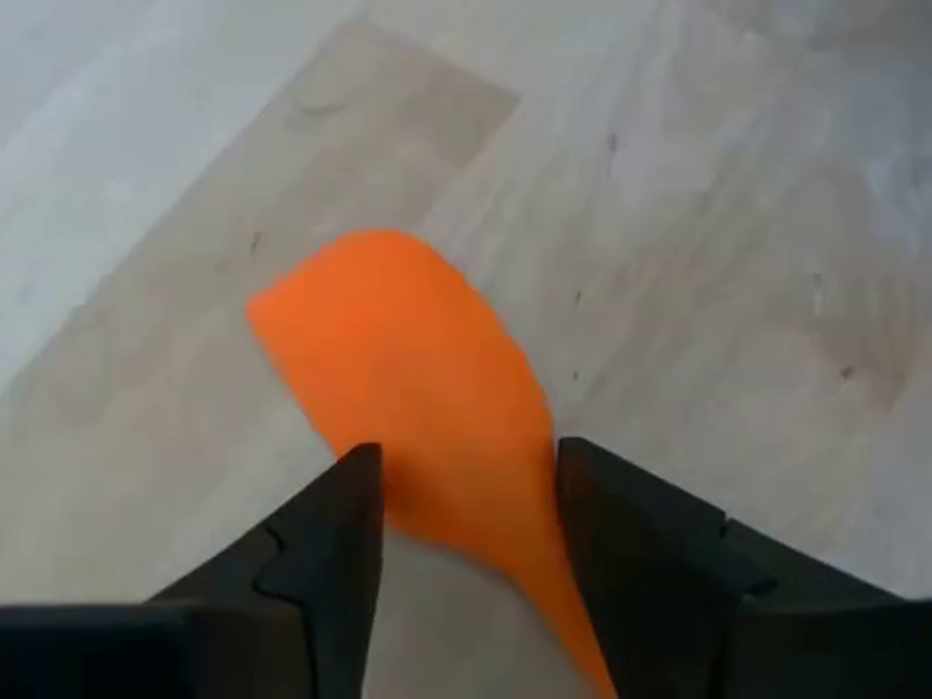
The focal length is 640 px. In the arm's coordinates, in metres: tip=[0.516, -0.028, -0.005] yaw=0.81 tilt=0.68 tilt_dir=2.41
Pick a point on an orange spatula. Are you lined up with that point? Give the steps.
Orange spatula: pixel (430, 416)
Going straight down, the gripper lands at: (464, 462)
Offset right in the image ~ -0.005 m
Offset up in the image ~ 0.007 m
Image right, in the arm's axes = (cos(yaw), sin(yaw)) = (cos(0.81), sin(0.81)) = (0.689, 0.724)
Image up, in the arm's axes = (-sin(yaw), cos(yaw)) = (-0.724, 0.689)
Move = offset right * image right + offset up * image up = -0.005 * (0.689, 0.724) + 0.007 * (-0.724, 0.689) = (-0.009, 0.001) m
Goal = tip + move = (0.516, -0.028) + (-0.009, 0.001) = (0.507, -0.027) m
Distance to move = sqrt((-0.009)**2 + 0.001**2) = 0.009 m
Lined up (within 0.02 m)? 0.009 < 0.02, so yes
